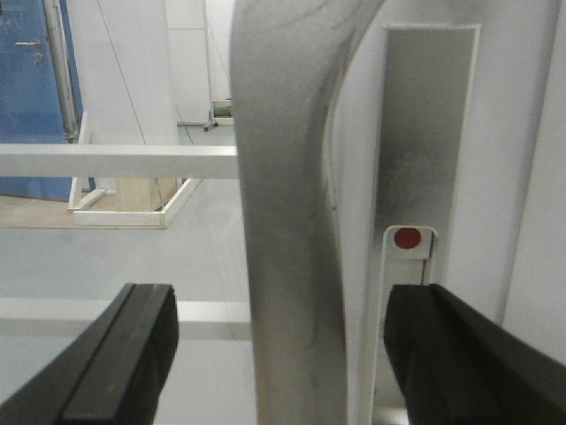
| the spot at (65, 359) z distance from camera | 7.7cm. |
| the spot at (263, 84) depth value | 8.7cm. |
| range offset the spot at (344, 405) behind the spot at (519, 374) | 5.2cm. |
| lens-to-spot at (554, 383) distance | 6.5cm. |
